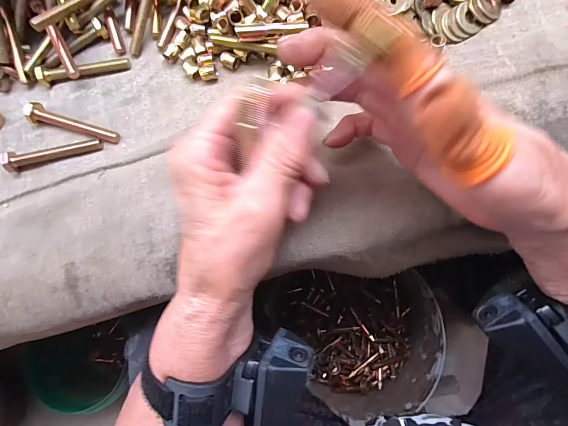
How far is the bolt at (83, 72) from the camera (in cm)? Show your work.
Edge pixels: (35, 77), (131, 67)
Physical size ~ 7.0 cm
Size in the image = sqrt((131 - 35)**2 + (77 - 67)**2) = 97 px
Focal length ~ 340 px
Depth = focal length * physical size / size in the image = 340 * 7.0 / 97 = 24.5 cm
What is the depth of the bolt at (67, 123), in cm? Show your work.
Edge pixels: (22, 109), (119, 135)
Physical size ~ 7.0 cm
Size in the image = sqrt((119 - 22)**2 + (135 - 109)**2) = 100 px
Depth = focal length * physical size / size in the image = 340 * 7.0 / 100 = 23.8 cm
